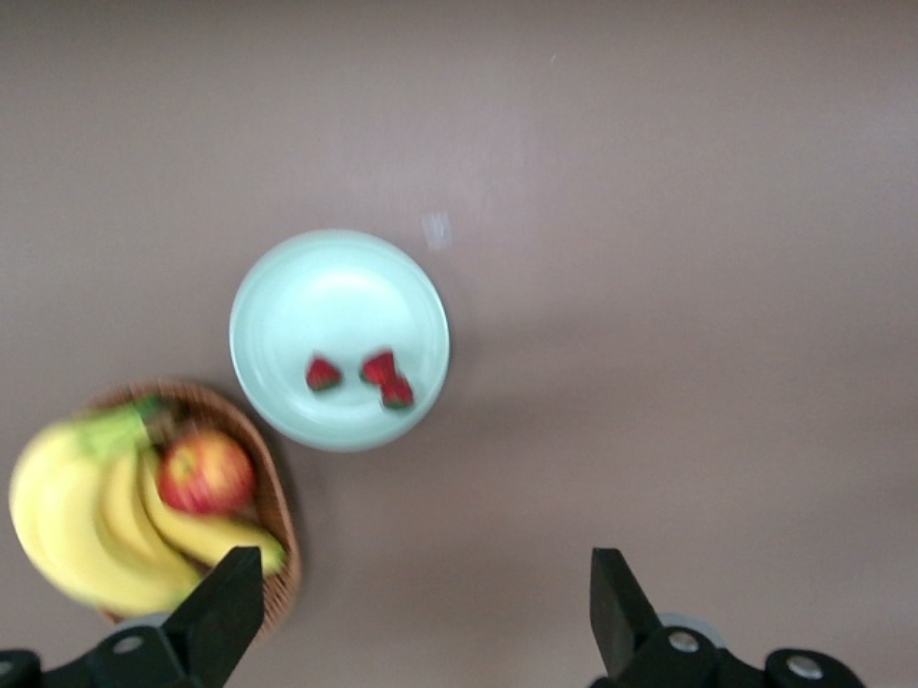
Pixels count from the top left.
Q1. How much do I need to move up or down, in my own frame, to center the gripper on the plate at column 323, row 293? In cm, please.
A1. up by 8.4 centimeters

Q2. Advance the TCP 70 centimeters along its approach direction: would it remain short of the plate at column 323, row 293? Answer yes or no.
A2. no

Q3. To get my fingers lined up with the plate at column 323, row 293, which way and how far do I move sideways? In cm, please.
A3. left by 12.1 centimeters

